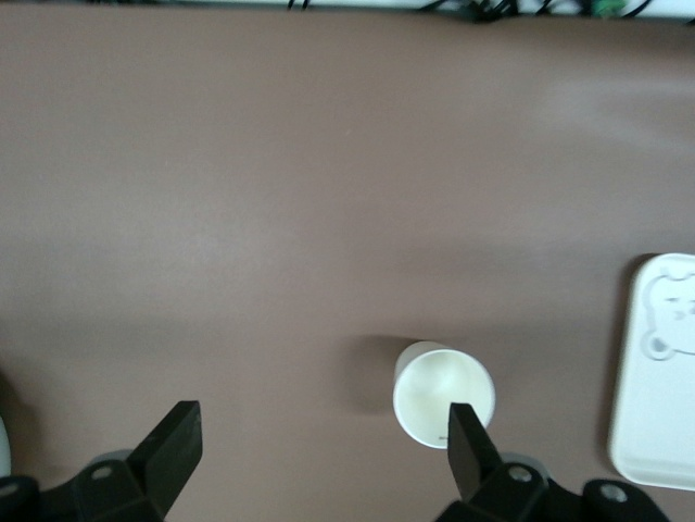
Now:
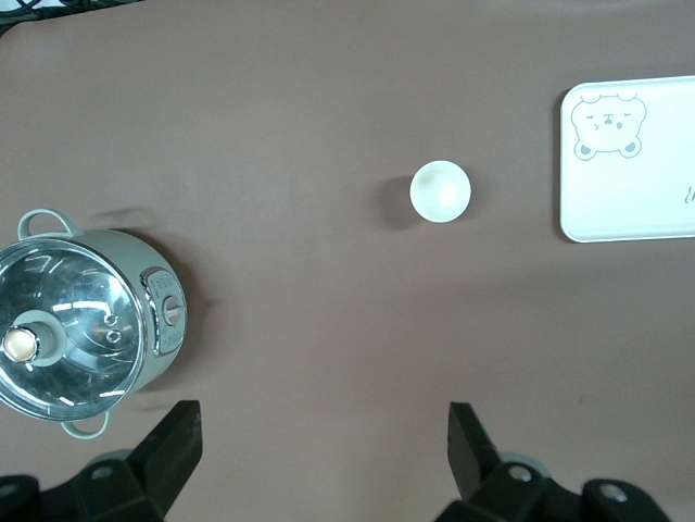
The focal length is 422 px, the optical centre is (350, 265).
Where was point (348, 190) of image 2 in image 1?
[300, 341]
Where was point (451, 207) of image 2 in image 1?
hidden
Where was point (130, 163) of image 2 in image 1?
out of view
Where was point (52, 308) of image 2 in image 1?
out of view
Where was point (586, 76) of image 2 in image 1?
[674, 241]
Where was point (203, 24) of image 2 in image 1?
[128, 56]
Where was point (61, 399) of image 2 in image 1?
out of view
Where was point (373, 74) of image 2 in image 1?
[367, 178]
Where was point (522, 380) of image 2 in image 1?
out of view
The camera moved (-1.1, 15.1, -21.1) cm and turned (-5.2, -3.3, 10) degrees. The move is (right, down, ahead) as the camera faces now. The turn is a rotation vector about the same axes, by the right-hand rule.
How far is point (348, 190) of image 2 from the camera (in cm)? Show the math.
In image 1: (300, 341)
Lens distortion: small
With the camera's turn undone = (300, 341) rotated by (5.2, 3.3, -10) degrees = (335, 307)
Disparity in y = 307 - 190 = 117 px
Pixels from centre = 307 - 265 = 42 px
Depth = (focal length * move down - pixels from centre * move ahead) / disparity = (422 * 15.1 - 42 * (-21.1)) / 117 = (6372.2 - (-886.2)) / 117 = 7258.4 / 117 = 62.0 cm
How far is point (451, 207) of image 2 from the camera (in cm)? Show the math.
In image 1: hidden, so can't triangulate
Depth by eye ≈ 54.1 cm
